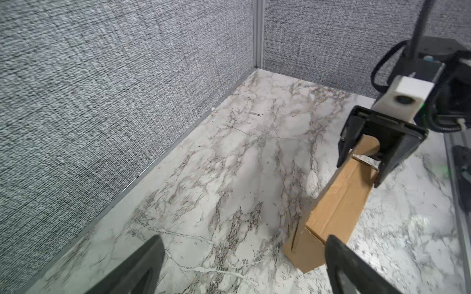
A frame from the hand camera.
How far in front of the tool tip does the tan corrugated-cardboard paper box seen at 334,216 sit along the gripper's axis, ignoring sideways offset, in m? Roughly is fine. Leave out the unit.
0.08
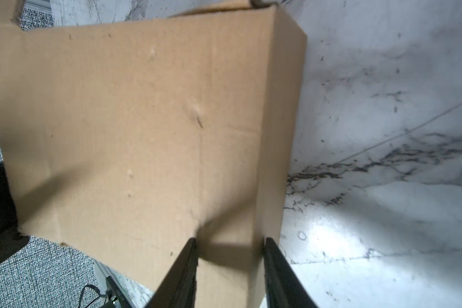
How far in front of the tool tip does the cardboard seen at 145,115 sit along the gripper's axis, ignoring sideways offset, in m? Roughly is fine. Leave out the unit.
0.03
